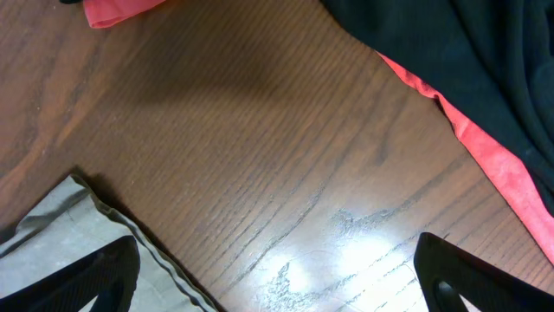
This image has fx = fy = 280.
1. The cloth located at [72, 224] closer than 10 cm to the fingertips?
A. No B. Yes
A
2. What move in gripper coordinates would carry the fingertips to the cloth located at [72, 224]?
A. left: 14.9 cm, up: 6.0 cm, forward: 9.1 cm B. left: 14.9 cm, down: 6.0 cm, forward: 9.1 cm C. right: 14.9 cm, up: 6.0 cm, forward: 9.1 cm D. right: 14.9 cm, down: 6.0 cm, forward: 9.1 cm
B
